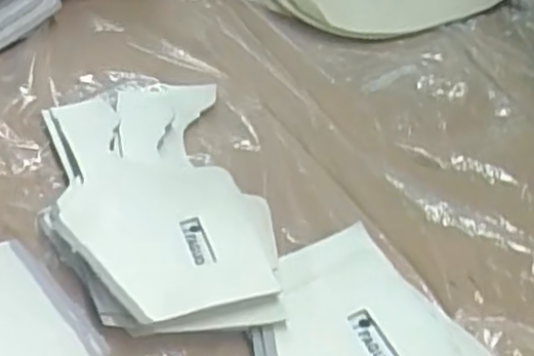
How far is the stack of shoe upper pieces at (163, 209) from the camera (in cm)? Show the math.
Edge pixels: (163, 84), (163, 333)
Actual size ≈ 14.2 cm
Size in the image = 333 − 84 = 249 px
Focal length ≈ 730 px
Distance from the camera = focal length × actual size ÷ size in the image = 730 × 14.2 ÷ 249 = 41.6 cm
